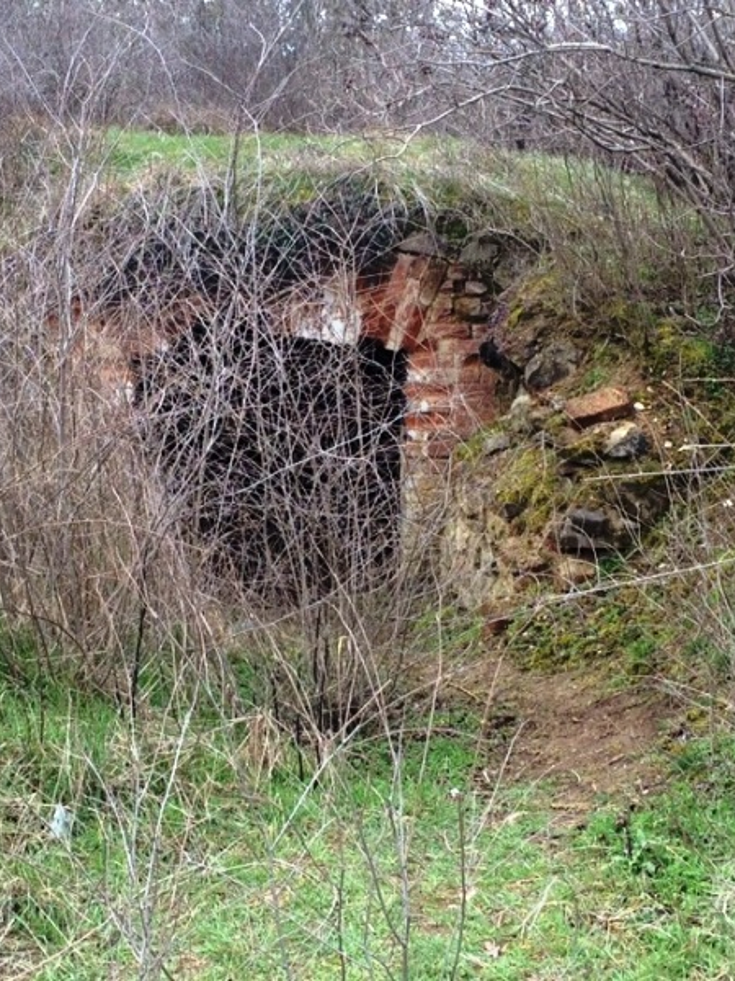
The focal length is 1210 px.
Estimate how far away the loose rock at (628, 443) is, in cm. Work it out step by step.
Endpoints: (603, 443), (649, 443)
Physical size ≈ 23.9 cm
Apparent size = 649 - 603 = 46 px
Depth = focal length × physical size / apparent size = 1210 × 23.9 / 46 = 628.7 cm
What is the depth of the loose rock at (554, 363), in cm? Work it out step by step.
Endpoints: (522, 385), (579, 350)
Physical size ≈ 38.5 cm
Apparent size = √((579 - 522)² + (385 - 350)²) = 67 px
Depth = focal length × physical size / apparent size = 1210 × 38.5 / 67 = 695.3 cm
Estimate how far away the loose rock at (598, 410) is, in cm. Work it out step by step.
Endpoints: (563, 415), (631, 398)
Physical size ≈ 37.8 cm
Apparent size = √((631 - 563)² + (415 - 398)²) = 70 px
Depth = focal length × physical size / apparent size = 1210 × 37.8 / 70 = 653.4 cm
